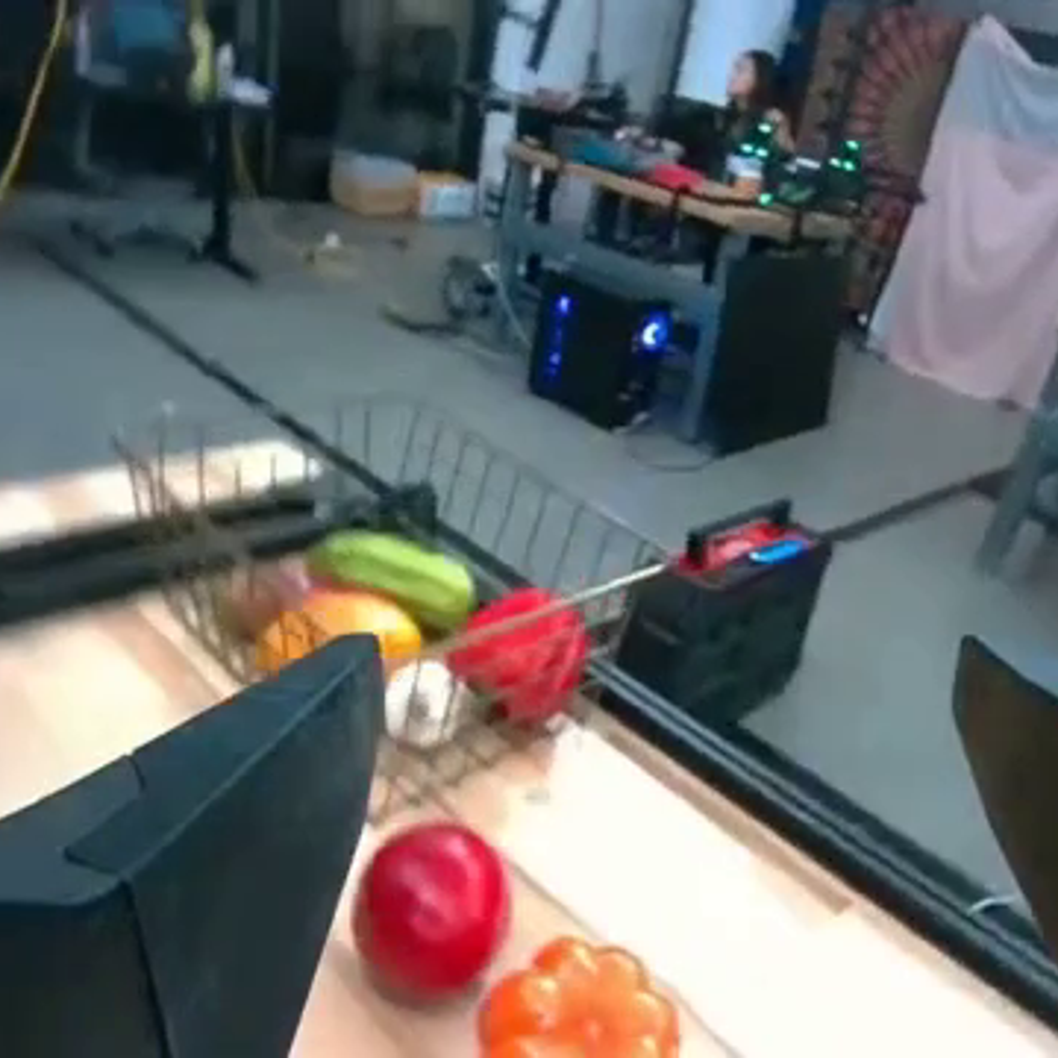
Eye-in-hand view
In this image, the depth of the red fruit at pixel (436, 883) is roughly 0.398 m.
To grasp the red fruit at pixel (436, 883), the gripper must open about 0.065 m.
The distance of the red fruit at pixel (436, 883) from the orange pumpkin at pixel (580, 1009) is about 0.083 m.
